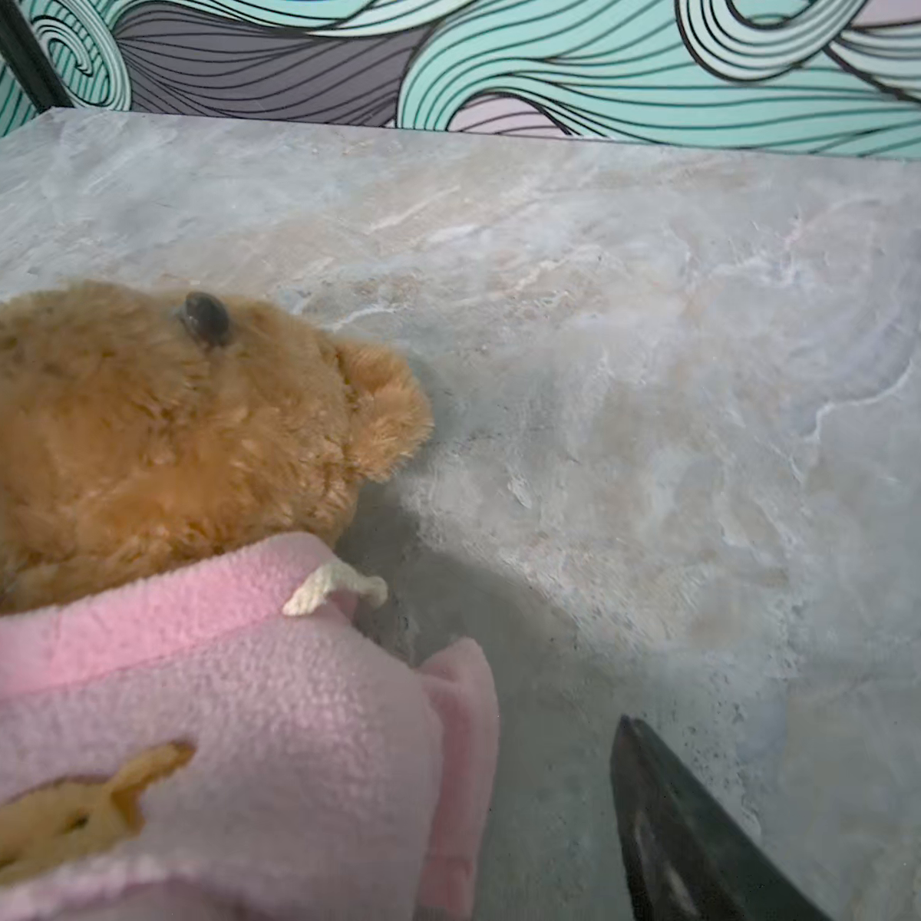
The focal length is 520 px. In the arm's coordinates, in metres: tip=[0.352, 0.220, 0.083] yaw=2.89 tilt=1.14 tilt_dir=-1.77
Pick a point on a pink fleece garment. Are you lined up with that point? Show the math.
Pink fleece garment: at (177, 719)
Where the gripper would land if lowered straight down: (467, 805)
Error right in the image ≈ -0.043 m
Error up in the image ≈ 0.003 m
Image right, in the arm's axes = (cos(yaw), sin(yaw)) = (cos(2.89), sin(2.89)) = (-0.969, 0.249)
Image up, in the arm's axes = (-sin(yaw), cos(yaw)) = (-0.249, -0.969)
Move = error right × image right + error up × image up = -0.043 × (-0.969, 0.249) + 0.003 × (-0.249, -0.969) = (0.041, -0.014) m
Goal = tip + move = (0.352, 0.220) + (0.041, -0.014) = (0.393, 0.206) m
Distance to move = √(0.041² + (-0.014)²) = 0.043 m
Lined up (within 0.02 m)? 0.043 ≥ 0.02, so no
